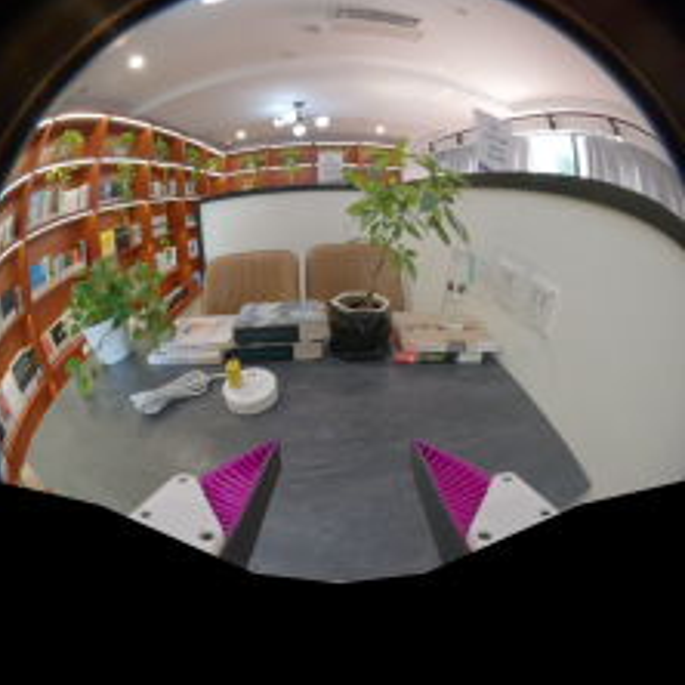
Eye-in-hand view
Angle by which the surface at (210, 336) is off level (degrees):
3
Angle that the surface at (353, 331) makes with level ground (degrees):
89
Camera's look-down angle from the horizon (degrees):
29
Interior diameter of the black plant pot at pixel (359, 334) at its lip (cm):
10.9
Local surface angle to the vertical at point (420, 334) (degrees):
88
